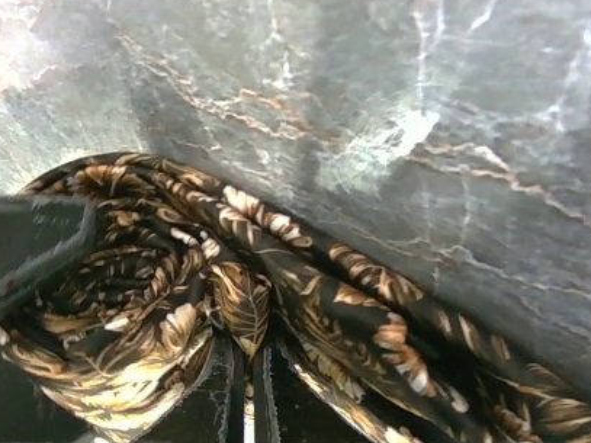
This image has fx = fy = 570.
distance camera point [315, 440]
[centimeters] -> 7.5 cm
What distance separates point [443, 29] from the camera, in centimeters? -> 6.3 cm
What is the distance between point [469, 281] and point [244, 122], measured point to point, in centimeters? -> 4.6 cm
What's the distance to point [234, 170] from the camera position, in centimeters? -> 11.4 cm
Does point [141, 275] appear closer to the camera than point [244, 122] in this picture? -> Nope
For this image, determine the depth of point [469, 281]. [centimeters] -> 8.9 cm
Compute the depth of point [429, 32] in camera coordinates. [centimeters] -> 6.5 cm
